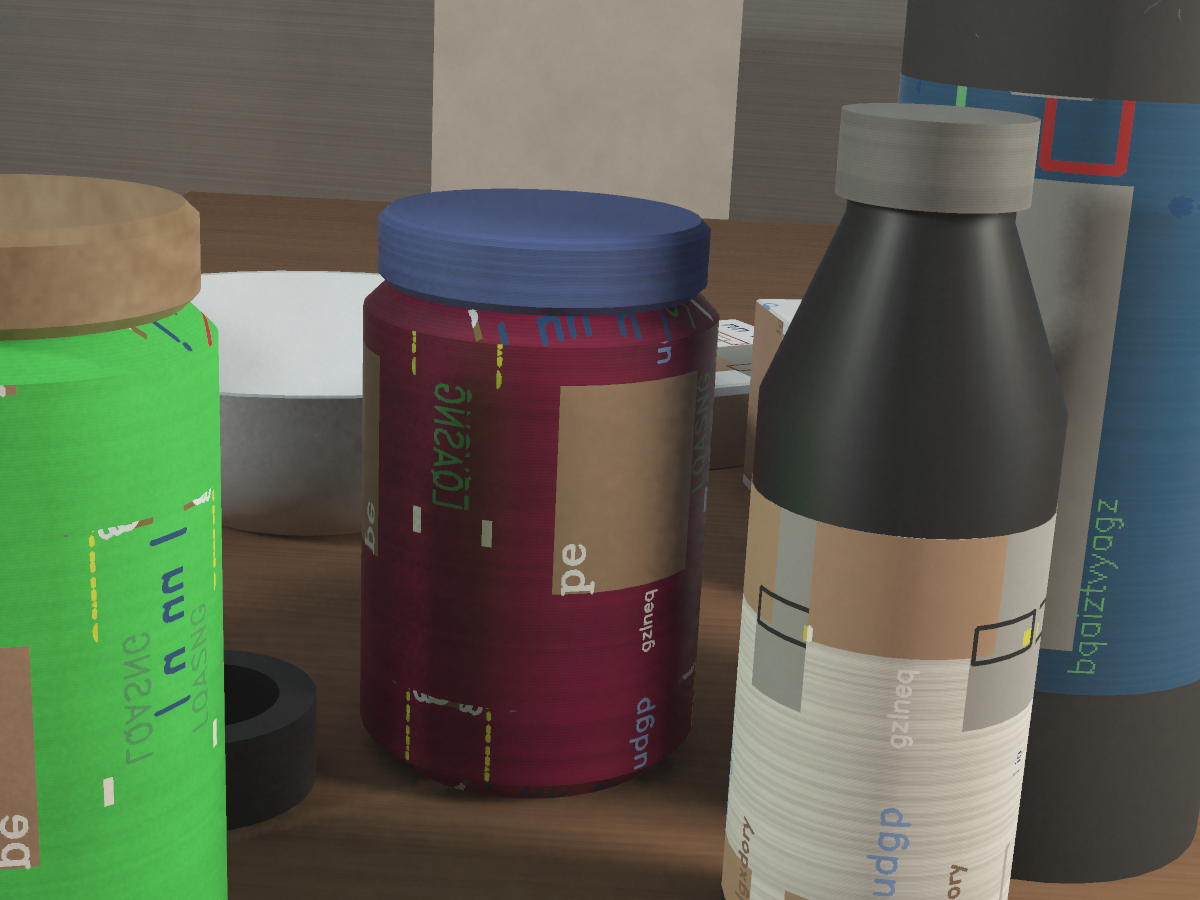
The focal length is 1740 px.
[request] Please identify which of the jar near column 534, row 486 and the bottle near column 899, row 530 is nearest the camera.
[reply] Closer: the bottle
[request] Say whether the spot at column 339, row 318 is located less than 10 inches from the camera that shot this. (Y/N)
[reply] N
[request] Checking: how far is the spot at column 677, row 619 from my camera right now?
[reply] It's about 14.3 inches away.
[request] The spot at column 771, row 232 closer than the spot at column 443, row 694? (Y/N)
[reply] N
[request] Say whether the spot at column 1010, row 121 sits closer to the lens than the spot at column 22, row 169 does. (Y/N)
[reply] Y
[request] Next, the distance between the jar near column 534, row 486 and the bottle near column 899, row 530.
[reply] Just about 3.8 inches.
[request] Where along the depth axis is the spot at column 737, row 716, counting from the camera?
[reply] The camera is 11.5 inches from the spot at column 737, row 716.
